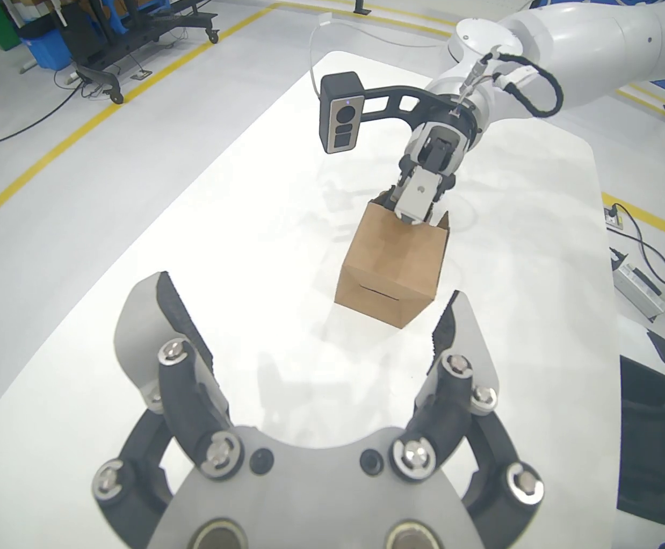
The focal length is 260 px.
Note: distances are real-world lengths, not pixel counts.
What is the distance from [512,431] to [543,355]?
0.10m

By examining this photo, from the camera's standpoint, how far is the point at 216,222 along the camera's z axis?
1.066 feet

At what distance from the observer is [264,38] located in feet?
6.45

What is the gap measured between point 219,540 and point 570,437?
0.35 metres

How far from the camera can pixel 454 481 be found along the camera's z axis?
21.6cm

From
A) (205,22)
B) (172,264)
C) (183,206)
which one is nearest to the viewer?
(172,264)

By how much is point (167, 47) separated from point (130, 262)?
2.60 metres

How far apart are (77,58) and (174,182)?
120.9cm

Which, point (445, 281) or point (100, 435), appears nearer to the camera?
point (100, 435)

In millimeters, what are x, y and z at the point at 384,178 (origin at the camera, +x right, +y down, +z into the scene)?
(78, -144, 392)

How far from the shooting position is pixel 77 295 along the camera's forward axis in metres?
0.88

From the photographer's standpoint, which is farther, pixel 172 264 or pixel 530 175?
pixel 530 175

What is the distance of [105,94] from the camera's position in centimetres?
152.4

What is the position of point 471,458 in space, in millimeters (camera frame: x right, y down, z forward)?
(128, 167, 227)

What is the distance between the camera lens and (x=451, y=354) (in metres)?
0.09

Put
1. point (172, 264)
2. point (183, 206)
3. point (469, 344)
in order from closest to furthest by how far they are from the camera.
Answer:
point (469, 344) < point (172, 264) < point (183, 206)

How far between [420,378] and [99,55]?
248.9 cm

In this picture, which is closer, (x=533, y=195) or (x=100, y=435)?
(x=100, y=435)

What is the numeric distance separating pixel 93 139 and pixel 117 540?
6.250 feet

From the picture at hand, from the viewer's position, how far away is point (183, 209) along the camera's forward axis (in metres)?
0.33

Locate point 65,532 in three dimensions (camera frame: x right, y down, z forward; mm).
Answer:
(-211, 205, 157)

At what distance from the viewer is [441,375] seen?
0.08 metres

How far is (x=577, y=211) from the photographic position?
1.337 feet
